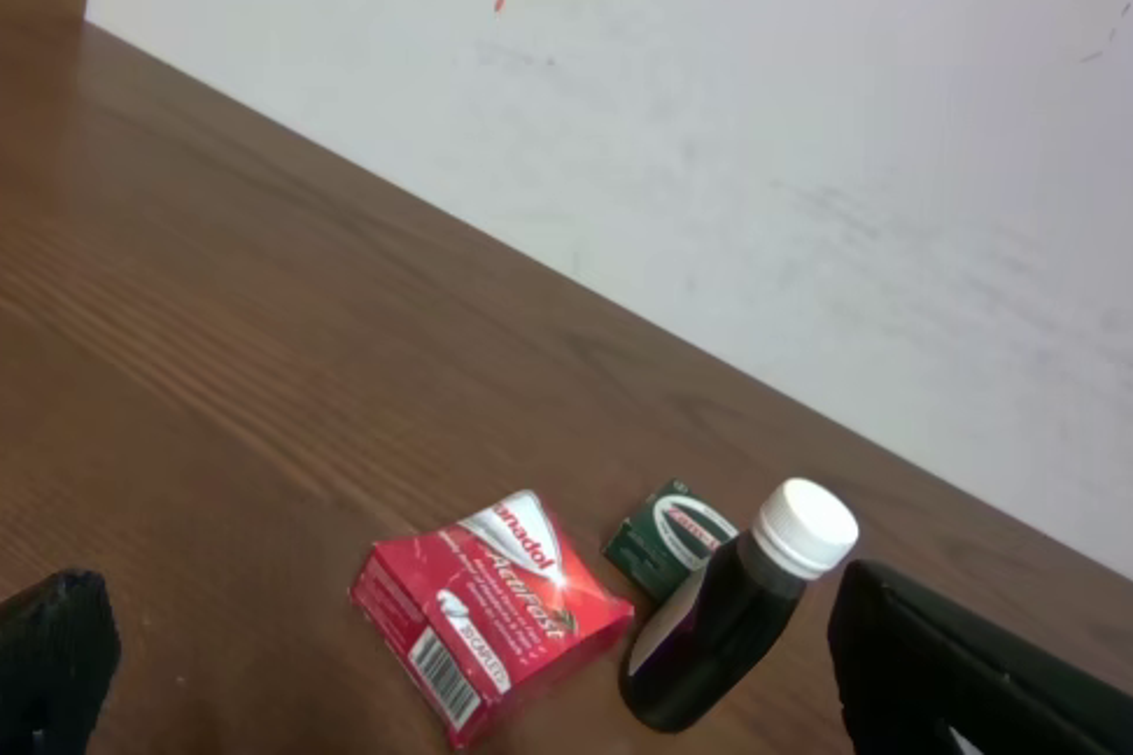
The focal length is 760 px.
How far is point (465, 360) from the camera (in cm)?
47.2
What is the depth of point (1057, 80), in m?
0.465
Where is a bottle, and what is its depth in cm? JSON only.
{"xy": [716, 625], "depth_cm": 27.4}
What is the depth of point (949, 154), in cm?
50.1
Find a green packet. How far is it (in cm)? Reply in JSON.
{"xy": [674, 532], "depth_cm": 36.2}
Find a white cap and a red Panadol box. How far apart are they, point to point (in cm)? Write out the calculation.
White cap: at (805, 530), depth ≈ 25.6 cm
Red Panadol box: at (479, 593), depth ≈ 27.2 cm
Offset across the image ≈ 11.4 cm
Depth offset = 27.2 - 25.6 = 1.6 cm
Straight-line distance = √(offset across the image² + depth offset²) = √(11.4² + 1.6²) = 11.5 cm
